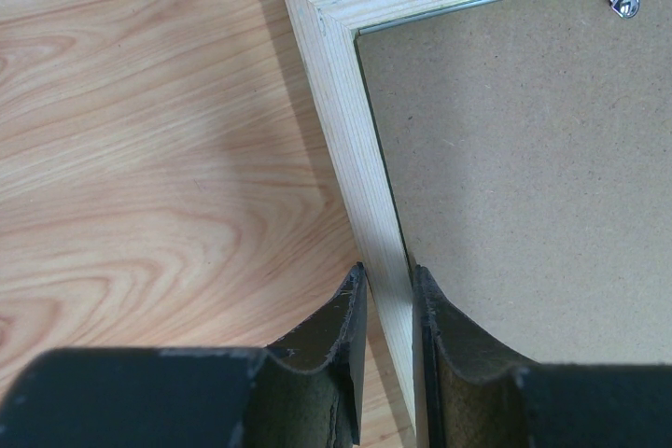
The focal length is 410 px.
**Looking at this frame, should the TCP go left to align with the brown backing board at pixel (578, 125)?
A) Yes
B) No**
B

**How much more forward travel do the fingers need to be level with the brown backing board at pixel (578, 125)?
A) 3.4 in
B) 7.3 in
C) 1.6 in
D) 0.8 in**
C

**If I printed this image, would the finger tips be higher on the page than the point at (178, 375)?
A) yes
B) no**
A

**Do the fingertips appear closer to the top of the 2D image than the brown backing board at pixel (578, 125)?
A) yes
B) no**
B

